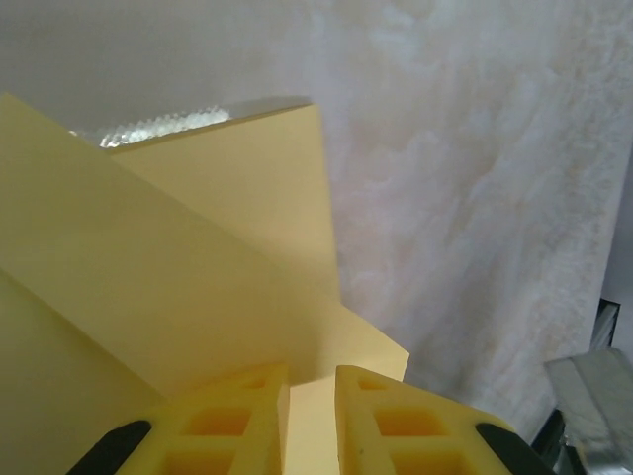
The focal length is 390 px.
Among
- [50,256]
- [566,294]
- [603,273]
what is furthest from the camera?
[603,273]

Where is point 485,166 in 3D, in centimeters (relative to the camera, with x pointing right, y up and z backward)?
(7.7, 3.2, -17.0)

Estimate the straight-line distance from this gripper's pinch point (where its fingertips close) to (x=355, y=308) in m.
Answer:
0.041

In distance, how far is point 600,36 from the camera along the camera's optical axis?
0.231m

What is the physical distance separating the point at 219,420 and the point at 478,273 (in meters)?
0.156

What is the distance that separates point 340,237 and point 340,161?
0.022 m

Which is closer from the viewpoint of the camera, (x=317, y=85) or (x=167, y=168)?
(x=167, y=168)

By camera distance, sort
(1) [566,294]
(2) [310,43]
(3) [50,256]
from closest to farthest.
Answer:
(3) [50,256]
(2) [310,43]
(1) [566,294]

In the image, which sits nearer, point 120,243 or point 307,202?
point 120,243

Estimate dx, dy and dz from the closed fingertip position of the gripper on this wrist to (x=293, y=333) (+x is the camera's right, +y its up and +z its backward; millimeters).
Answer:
(-5, 11, -4)

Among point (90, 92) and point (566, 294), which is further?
point (566, 294)

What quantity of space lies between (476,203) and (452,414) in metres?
0.125

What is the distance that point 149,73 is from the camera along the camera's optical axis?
0.235 ft

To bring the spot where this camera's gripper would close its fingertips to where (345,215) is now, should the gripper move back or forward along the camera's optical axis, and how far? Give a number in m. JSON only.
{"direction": "forward", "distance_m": 0.023}

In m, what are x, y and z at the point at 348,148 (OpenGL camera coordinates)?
(0.011, 0.026, -0.111)

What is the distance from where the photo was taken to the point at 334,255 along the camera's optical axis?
117 mm

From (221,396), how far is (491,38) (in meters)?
0.158

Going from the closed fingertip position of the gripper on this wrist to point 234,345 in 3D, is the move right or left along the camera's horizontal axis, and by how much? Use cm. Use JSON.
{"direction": "left", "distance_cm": 1.8}

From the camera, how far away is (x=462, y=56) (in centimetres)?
13.9

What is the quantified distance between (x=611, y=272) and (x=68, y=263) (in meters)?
0.623

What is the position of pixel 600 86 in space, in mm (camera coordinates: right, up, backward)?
(192, 102, -254)

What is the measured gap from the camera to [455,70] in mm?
138

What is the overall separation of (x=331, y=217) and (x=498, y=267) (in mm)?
135

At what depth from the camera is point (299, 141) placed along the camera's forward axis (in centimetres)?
9.8

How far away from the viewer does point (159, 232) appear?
0.076 meters

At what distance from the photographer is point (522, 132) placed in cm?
18.8

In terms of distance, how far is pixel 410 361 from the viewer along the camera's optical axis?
165 mm
